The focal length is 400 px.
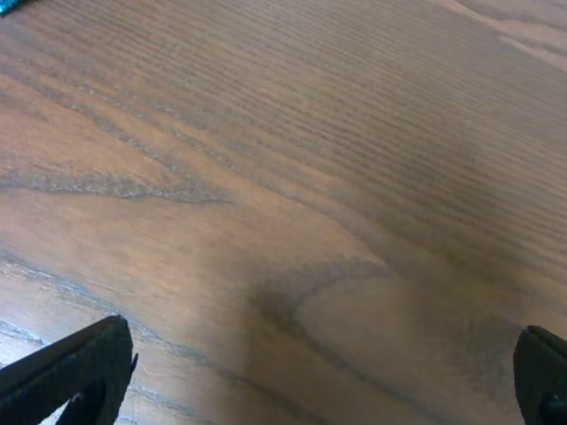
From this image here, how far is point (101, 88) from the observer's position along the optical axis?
19.3cm

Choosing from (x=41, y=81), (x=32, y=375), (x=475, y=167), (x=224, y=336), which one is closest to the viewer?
(x=32, y=375)

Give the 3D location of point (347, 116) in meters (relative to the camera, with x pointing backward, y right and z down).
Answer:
(-0.209, 0.034, -0.051)

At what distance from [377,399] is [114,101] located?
0.584 ft

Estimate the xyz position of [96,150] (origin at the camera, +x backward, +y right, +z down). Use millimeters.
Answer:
(-183, -82, -28)

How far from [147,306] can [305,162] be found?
3.75 inches

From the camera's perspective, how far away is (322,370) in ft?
0.54

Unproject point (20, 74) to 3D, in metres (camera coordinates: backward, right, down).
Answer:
(-0.190, -0.118, -0.063)

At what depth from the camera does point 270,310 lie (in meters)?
0.17

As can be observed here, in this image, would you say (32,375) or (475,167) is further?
(475,167)

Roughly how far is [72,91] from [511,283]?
0.23m

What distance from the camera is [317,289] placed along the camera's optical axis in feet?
0.57

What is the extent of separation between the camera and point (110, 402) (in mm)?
90

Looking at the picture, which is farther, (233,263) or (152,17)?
(152,17)

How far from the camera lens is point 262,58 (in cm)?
21.3

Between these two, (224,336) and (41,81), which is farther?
(41,81)

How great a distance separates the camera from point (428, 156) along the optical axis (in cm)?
20.8

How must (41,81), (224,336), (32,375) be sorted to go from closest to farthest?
1. (32,375)
2. (224,336)
3. (41,81)

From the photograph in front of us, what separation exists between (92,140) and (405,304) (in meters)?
0.16

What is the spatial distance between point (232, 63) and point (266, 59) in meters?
0.02

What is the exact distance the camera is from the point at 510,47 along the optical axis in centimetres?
24.8

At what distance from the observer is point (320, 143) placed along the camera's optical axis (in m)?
0.20

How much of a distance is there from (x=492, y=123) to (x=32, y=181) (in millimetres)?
236
